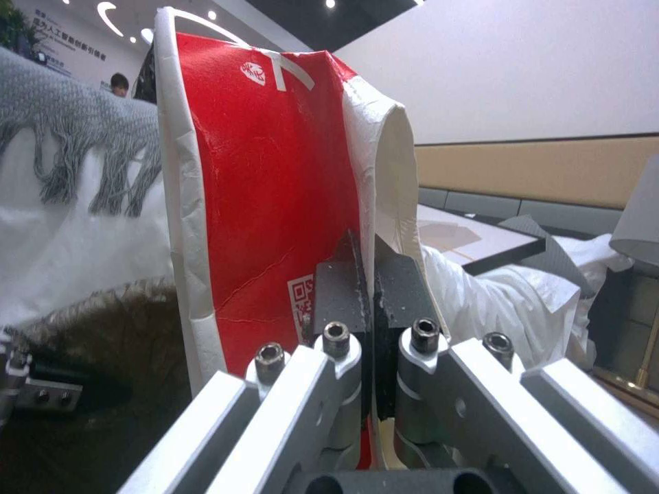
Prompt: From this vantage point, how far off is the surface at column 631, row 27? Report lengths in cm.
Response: Depth: 147.1 cm.

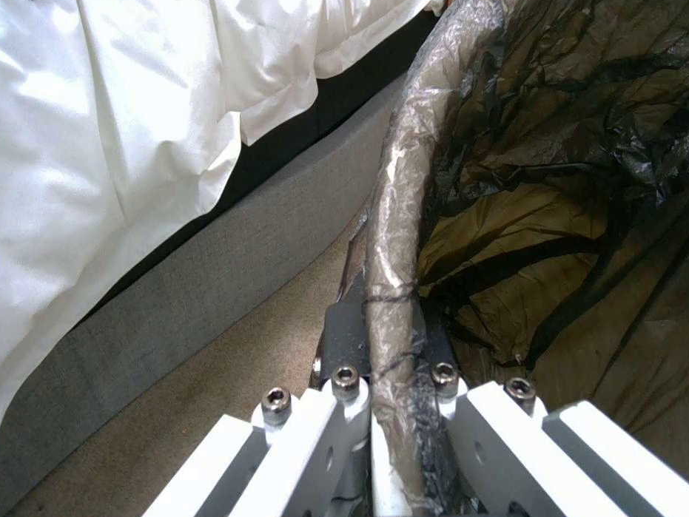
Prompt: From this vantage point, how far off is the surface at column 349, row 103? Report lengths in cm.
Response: Depth: 77.5 cm.

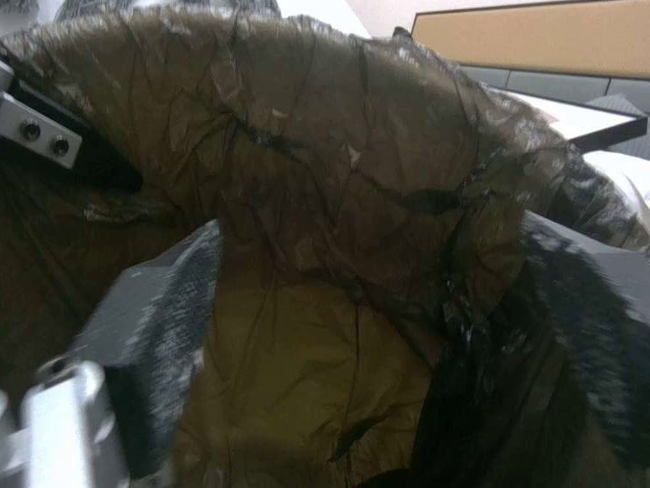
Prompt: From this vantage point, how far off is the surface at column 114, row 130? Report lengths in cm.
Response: Depth: 17.7 cm.

